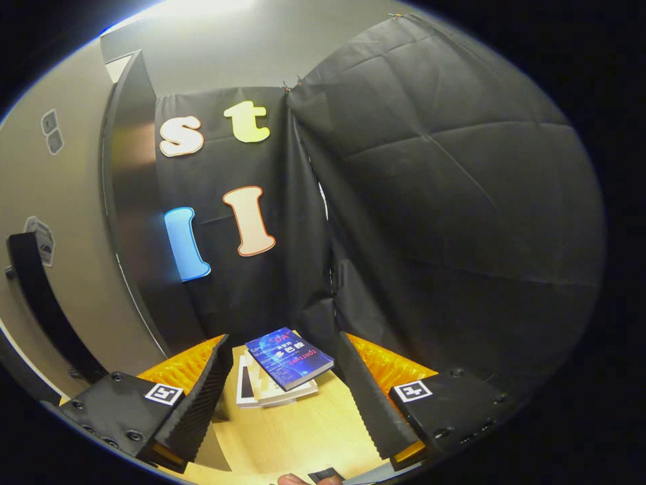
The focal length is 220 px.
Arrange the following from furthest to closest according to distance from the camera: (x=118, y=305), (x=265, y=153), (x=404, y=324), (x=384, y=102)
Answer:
(x=265, y=153) → (x=404, y=324) → (x=384, y=102) → (x=118, y=305)

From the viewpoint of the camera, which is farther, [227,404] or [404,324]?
[404,324]

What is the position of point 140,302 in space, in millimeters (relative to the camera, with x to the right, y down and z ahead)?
(-253, 98, 213)

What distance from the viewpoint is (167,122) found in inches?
22.92

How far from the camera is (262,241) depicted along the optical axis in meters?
0.86

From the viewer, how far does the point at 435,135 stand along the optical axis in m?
0.43

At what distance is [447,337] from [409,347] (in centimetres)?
17.9

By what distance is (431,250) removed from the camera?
54.4cm

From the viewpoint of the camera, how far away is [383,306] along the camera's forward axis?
30.43 inches

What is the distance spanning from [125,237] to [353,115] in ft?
2.41

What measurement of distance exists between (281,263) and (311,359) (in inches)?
20.62

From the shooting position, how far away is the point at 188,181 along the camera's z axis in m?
0.67

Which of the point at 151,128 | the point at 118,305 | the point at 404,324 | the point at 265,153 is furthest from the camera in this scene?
the point at 265,153

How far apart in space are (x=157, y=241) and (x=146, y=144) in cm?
27.9

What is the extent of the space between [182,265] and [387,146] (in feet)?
2.62

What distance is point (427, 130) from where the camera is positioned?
1.444ft

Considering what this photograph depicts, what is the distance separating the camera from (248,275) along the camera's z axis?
831 mm

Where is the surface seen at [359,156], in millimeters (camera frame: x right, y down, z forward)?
(128, -316, 652)

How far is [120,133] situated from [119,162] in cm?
6.3

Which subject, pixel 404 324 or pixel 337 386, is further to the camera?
pixel 404 324

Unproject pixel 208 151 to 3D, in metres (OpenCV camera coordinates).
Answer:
(-0.448, -0.431, 0.721)

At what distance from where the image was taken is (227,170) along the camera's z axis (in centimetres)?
77.3

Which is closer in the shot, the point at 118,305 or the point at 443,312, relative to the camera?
the point at 118,305
